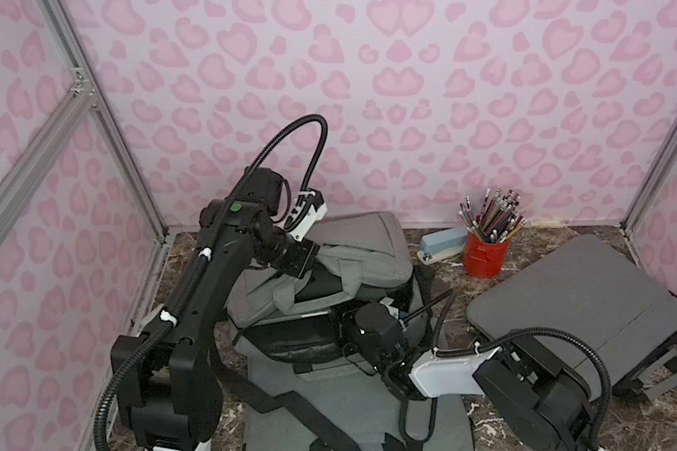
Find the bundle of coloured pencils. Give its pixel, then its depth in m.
(499, 217), 1.045 m
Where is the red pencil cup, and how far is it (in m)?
(482, 258), 1.074 m
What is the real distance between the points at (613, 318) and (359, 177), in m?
0.632
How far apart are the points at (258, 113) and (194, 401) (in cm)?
70.8
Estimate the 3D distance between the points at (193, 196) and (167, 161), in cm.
10.9
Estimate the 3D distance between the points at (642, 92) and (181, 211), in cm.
106.7
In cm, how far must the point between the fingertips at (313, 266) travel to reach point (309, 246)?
11.0
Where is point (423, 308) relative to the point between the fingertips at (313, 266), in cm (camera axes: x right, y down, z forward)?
20.5, 8.2, 3.5
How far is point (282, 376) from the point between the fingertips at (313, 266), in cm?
22.7
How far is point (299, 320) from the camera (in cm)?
97.9
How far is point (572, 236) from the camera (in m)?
1.209
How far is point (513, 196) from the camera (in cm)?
104.6
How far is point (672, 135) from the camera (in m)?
1.057
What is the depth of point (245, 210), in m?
0.650
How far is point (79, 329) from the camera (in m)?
0.955
